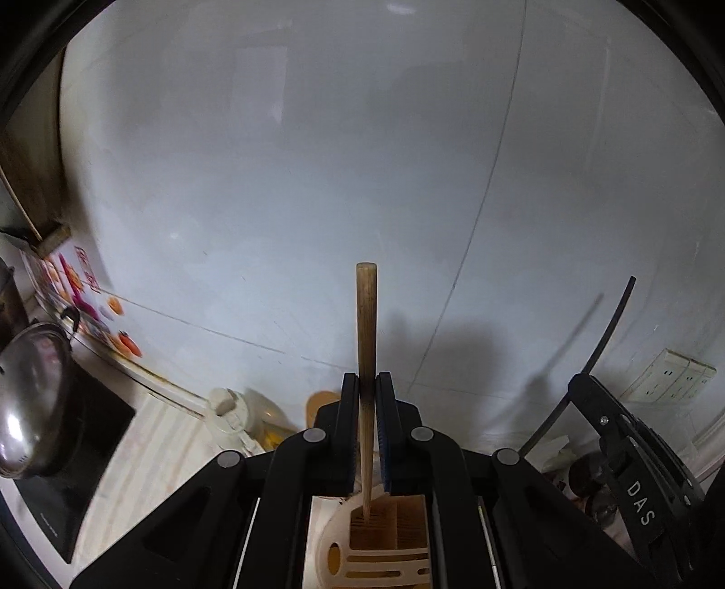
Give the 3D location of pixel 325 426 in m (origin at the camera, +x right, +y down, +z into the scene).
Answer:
(-0.013, 0.039, 0.086)

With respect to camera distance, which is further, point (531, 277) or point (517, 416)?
point (517, 416)

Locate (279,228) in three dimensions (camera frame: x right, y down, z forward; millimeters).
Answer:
(-53, -49, 162)

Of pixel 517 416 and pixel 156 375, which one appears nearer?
pixel 517 416

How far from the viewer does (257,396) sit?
1.019ft

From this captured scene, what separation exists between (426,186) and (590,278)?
12.5 cm

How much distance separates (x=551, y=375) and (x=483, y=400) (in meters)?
0.069

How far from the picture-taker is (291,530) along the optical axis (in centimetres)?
4.2

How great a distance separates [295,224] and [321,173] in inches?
1.45

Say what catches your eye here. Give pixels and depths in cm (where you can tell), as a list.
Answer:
- dark cooktop (77, 449)
- light wooden chopstick (366, 326)
- steel pot (34, 399)
- utensil holder (390, 535)
- white jar (231, 417): 23.9 cm

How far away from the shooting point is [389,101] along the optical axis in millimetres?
106

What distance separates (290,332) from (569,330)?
22.1 centimetres

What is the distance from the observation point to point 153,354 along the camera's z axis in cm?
32.5

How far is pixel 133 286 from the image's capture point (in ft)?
0.767

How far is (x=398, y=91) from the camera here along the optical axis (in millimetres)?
102

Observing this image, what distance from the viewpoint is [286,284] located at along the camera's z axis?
190mm

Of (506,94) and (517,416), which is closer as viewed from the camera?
(506,94)

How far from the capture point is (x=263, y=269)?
0.607ft
